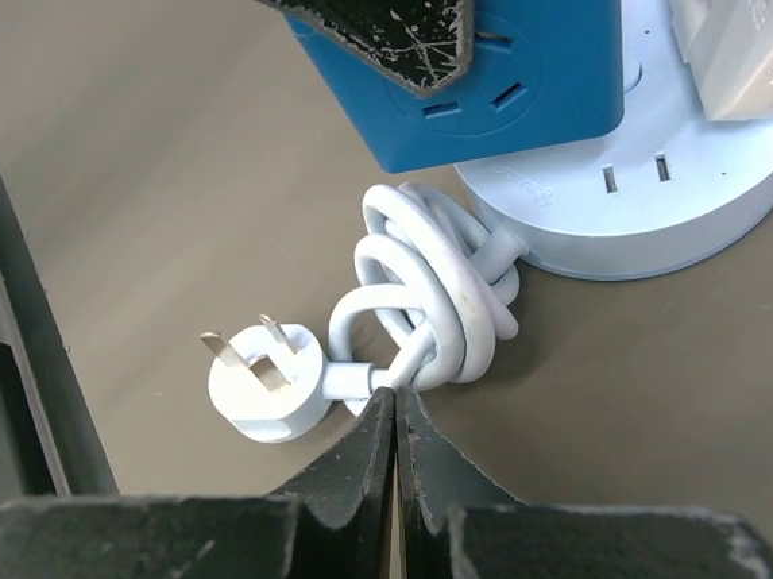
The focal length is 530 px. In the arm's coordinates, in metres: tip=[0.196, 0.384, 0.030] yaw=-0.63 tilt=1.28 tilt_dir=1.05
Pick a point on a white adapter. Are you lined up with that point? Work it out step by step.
White adapter: at (758, 54)
Spot straight below the gripper: (420, 415)
Error right in the picture: about 0.093 m
Error up in the picture: about 0.053 m
Picture right, in the arm's axes = (cos(yaw), sin(yaw)) = (cos(-0.63), sin(-0.63)) = (0.808, -0.589)
Picture up, in the arm's axes = (-sin(yaw), cos(yaw)) = (0.589, 0.808)
Move = error right * picture right + error up * picture up = 0.093 * (0.808, -0.589) + 0.053 * (0.589, 0.808) = (0.106, -0.012) m
Target = tip + move = (0.196, 0.384) + (0.106, -0.012) = (0.302, 0.372) m
Length of the move = sqrt(0.106^2 + (-0.012)^2) = 0.107 m
Lined up (within 0.02 m)? 0.107 >= 0.02, so no
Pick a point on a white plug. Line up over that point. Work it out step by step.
White plug: at (273, 381)
Spot straight below the gripper: (420, 415)
Error right in the picture: about -0.039 m
Error up in the picture: about 0.008 m
Picture right, in the arm's axes = (cos(yaw), sin(yaw)) = (cos(-0.63), sin(-0.63)) = (0.808, -0.589)
Picture up, in the arm's axes = (-sin(yaw), cos(yaw)) = (0.589, 0.808)
Move = error right * picture right + error up * picture up = -0.039 * (0.808, -0.589) + 0.008 * (0.589, 0.808) = (-0.027, 0.029) m
Target = tip + move = (0.196, 0.384) + (-0.027, 0.029) = (0.169, 0.413) m
Length of the move = sqrt((-0.027)^2 + 0.029^2) = 0.040 m
Lined up before the move (within 0.02 m)? 0.040 >= 0.02, so no
